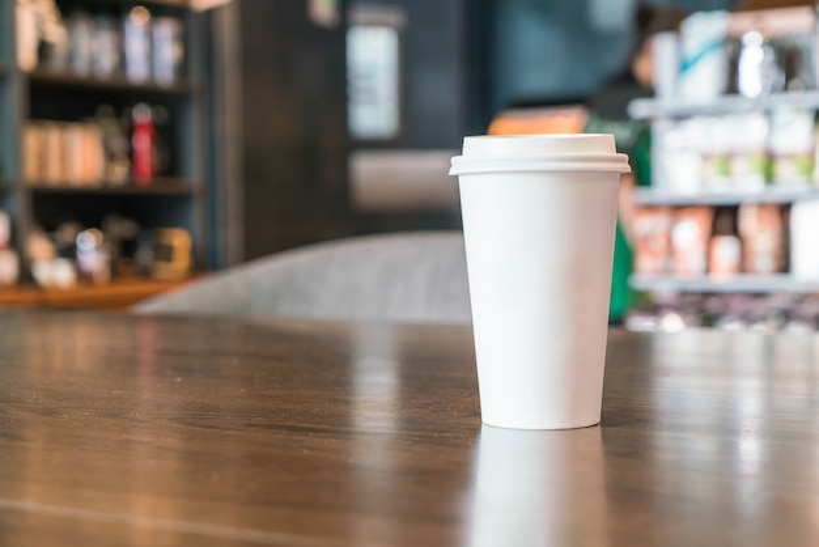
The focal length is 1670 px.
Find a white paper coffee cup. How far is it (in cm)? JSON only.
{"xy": [539, 271], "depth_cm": 85.8}
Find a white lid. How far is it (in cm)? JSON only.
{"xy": [539, 153], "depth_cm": 85.4}
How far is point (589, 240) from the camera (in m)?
0.860
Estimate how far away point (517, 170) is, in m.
0.856
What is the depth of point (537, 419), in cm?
85.7
